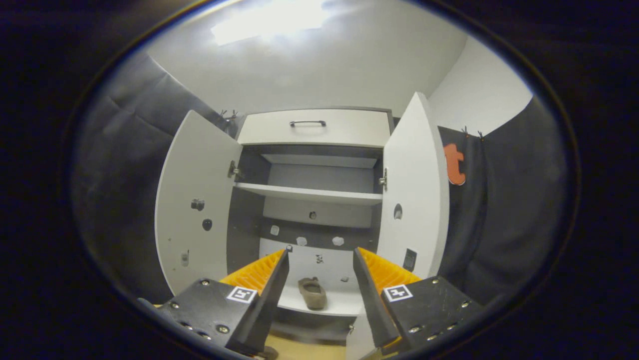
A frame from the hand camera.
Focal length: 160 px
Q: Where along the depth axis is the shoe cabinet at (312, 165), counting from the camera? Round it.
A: Maybe 72 cm.
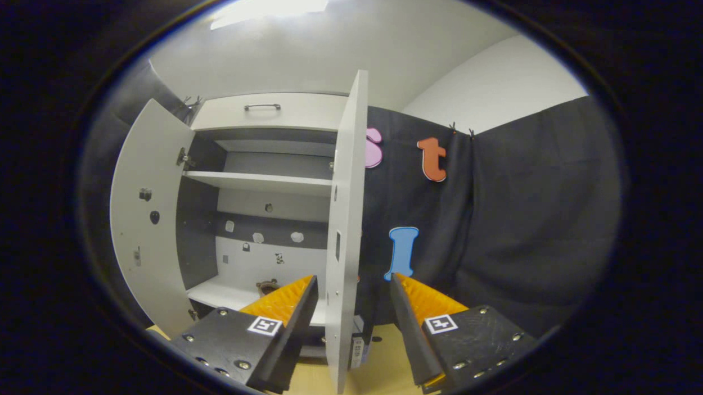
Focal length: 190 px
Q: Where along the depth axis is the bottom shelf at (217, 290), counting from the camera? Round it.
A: Maybe 44 cm.
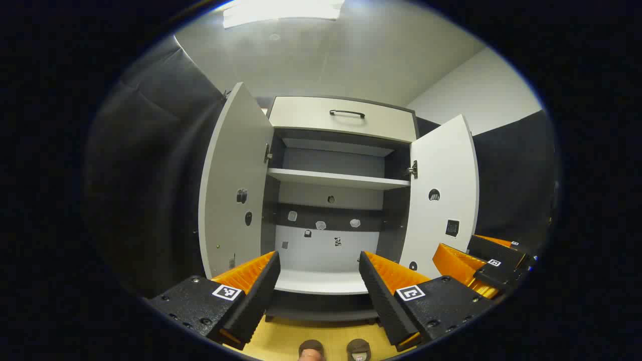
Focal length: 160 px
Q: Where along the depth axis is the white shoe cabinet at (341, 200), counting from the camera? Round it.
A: Maybe 73 cm.
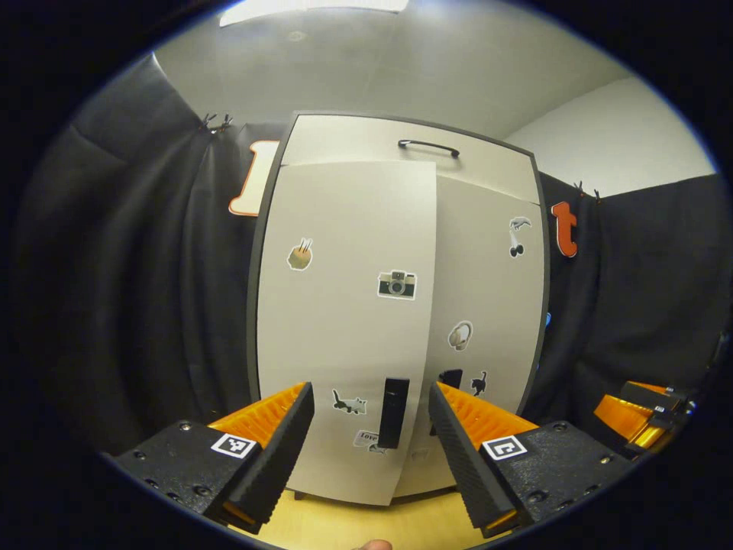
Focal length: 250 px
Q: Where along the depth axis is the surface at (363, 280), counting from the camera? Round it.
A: Maybe 28 cm.
